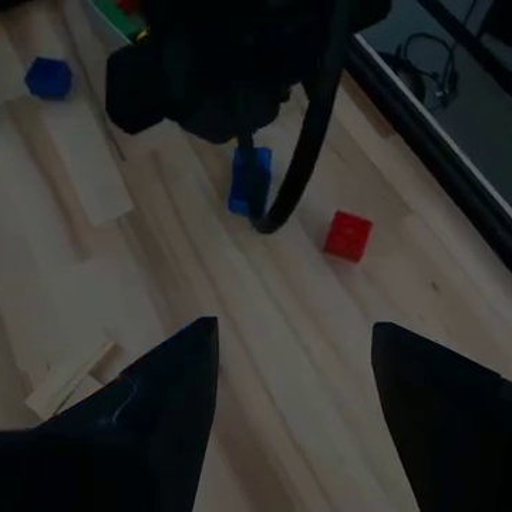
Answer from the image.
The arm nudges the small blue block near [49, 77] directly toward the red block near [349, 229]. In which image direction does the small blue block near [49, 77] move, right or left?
right

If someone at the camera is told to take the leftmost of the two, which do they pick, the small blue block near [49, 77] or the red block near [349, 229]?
the small blue block

